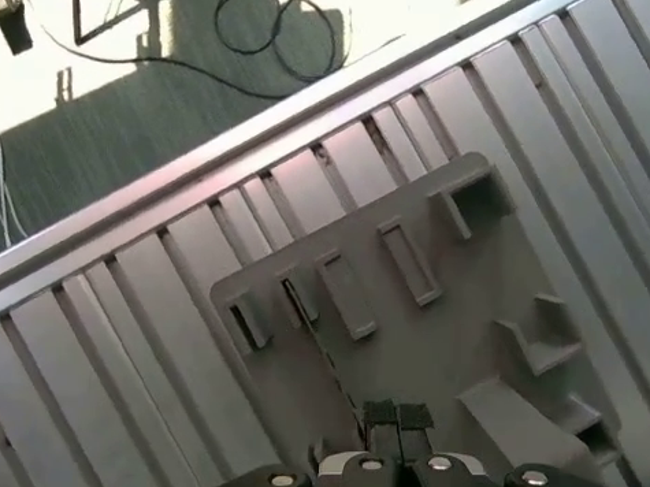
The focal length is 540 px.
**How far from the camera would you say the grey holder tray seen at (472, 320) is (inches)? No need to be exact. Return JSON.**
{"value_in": 14}

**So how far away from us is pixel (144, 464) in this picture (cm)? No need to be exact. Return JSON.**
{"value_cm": 38}

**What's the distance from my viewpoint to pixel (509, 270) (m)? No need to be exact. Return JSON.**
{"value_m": 0.36}

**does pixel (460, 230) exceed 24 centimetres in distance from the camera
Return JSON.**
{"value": true}

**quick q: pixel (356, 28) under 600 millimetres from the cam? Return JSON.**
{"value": false}

